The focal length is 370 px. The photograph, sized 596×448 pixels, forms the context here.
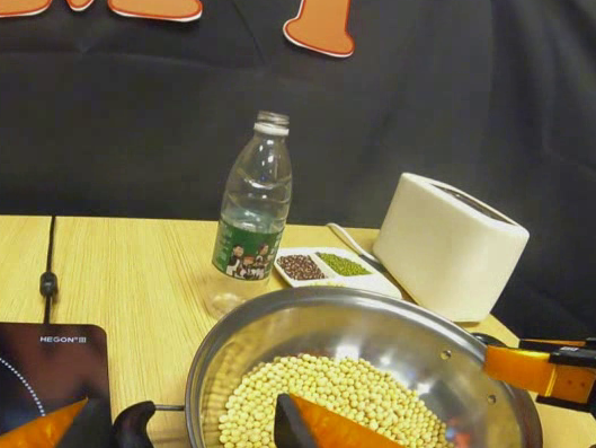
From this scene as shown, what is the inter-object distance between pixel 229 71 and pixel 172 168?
21.3cm

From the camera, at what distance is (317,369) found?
29.8 cm

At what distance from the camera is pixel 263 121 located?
30.6 cm

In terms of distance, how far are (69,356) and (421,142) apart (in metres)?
0.838

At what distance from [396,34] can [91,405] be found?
32.34 inches

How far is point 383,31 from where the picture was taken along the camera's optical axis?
0.631 metres

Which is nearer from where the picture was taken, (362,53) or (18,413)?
(18,413)

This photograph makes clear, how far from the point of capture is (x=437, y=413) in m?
0.271

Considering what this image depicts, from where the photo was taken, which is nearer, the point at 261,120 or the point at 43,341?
the point at 43,341

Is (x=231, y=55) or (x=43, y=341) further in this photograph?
(x=231, y=55)

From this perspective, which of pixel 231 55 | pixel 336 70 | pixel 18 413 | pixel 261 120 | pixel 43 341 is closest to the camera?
pixel 18 413

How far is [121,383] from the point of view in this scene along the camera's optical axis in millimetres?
233

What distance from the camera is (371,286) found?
19.43 inches

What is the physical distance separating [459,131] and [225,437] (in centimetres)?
92.8

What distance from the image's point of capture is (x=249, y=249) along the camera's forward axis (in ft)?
1.083

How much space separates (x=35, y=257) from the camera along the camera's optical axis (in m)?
0.356

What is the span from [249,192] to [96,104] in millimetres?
348

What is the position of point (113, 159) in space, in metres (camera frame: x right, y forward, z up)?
(-0.292, 0.515, 0.125)

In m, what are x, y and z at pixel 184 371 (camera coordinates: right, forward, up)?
(-0.091, 0.273, -0.146)

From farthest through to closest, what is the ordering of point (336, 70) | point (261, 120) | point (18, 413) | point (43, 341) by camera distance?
1. point (336, 70)
2. point (261, 120)
3. point (43, 341)
4. point (18, 413)

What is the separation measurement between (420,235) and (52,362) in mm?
484

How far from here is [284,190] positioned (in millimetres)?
322

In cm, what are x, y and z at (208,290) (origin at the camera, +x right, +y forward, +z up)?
(-9.2, 36.2, -8.0)
